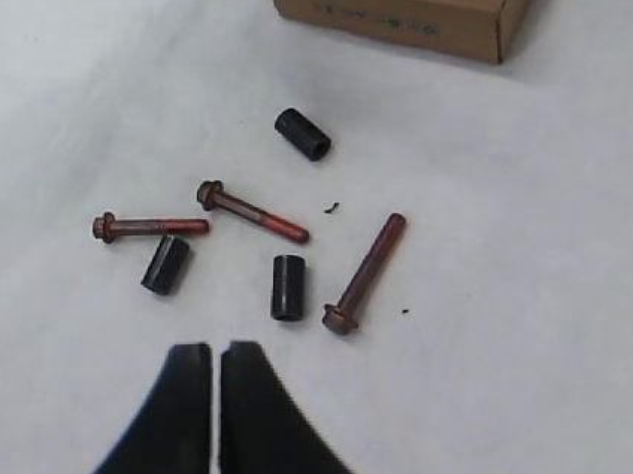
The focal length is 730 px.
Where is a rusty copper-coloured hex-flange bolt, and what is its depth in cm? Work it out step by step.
Location: (106, 227)
Edges: (93, 228), (208, 228)
Apparent size = 208 - 93 = 115 px
Physical size: about 7.4 cm
Distance = focal length * physical size / apparent size = 730 * 7.4 / 115 = 47.0 cm
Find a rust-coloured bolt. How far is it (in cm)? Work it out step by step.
Location: (212, 197)
Edges: (199, 190), (303, 228)
Apparent size = sqrt((303 - 199)^2 + (228 - 190)^2) = 111 px
Physical size: about 6.7 cm
Distance = focal length * physical size / apparent size = 730 * 6.7 / 111 = 44.1 cm
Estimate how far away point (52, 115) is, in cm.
53.2
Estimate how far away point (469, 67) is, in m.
0.432
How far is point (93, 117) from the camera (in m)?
0.518
